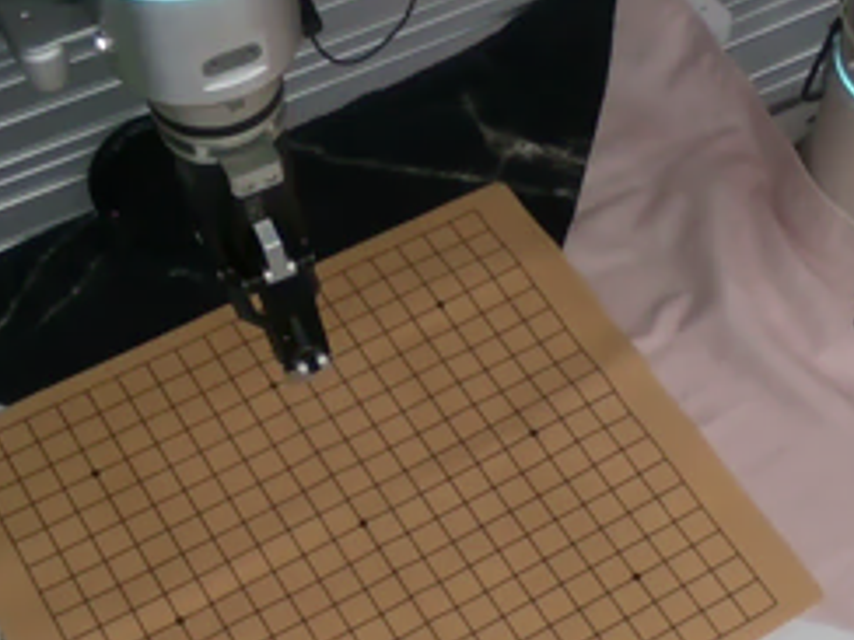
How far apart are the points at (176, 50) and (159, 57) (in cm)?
1.0
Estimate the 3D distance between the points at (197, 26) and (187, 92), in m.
0.043
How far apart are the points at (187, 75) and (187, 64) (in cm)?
0.7
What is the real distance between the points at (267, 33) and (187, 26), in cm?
4.3
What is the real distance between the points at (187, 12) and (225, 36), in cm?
2.4
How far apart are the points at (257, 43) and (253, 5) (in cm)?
2.3
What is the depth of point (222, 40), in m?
0.737
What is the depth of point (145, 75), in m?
0.756
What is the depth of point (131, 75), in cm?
76.2
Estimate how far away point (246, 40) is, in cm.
74.5
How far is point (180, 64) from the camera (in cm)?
74.5
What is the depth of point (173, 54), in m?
0.738
